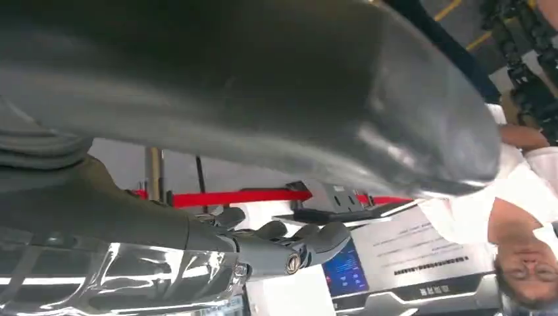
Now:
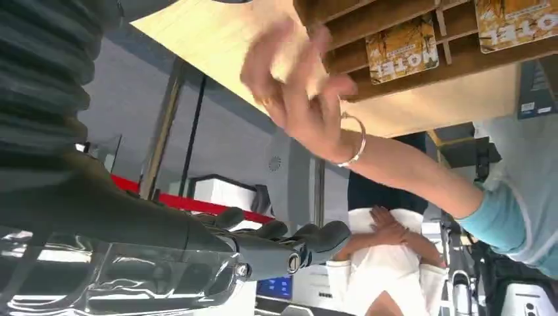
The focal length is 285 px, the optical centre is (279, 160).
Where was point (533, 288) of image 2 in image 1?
out of view
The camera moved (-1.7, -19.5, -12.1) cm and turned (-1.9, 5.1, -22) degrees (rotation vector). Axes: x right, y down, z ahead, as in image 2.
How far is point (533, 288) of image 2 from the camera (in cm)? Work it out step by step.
In image 1: out of view, so can't triangulate
Depth ≈ 156.4 cm
